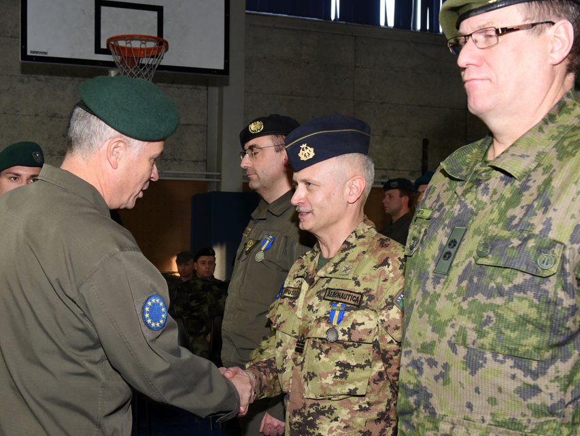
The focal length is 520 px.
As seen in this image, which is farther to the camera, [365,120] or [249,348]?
[365,120]

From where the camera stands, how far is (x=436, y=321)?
1.13 metres

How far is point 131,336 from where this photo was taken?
124cm

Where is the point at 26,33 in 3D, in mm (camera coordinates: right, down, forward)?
(-2592, -1812, 5012)

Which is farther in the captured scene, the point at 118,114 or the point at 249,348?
the point at 249,348

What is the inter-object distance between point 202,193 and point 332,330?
6.01 meters

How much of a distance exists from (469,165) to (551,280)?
406 millimetres

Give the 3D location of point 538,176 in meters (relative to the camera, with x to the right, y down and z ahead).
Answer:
(0.51, -0.08, 1.06)

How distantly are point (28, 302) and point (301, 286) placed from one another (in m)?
0.93

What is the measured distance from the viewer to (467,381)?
1.07 metres

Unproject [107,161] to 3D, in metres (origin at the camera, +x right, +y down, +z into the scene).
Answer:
(-0.50, -0.16, 1.41)

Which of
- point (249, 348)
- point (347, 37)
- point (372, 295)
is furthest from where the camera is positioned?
point (347, 37)

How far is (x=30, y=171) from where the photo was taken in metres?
2.60

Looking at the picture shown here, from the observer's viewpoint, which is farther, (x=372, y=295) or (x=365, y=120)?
(x=365, y=120)

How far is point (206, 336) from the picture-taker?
173 inches

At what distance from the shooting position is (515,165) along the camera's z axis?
1.11m

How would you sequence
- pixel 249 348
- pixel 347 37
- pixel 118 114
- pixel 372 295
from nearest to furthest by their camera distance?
1. pixel 118 114
2. pixel 372 295
3. pixel 249 348
4. pixel 347 37

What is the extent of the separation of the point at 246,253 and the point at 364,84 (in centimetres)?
631

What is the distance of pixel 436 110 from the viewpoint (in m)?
8.59

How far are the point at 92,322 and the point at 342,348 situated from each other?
76 centimetres

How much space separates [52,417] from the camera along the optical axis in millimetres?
1228

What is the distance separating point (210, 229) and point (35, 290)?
5770 millimetres

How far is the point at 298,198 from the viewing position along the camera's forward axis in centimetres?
187
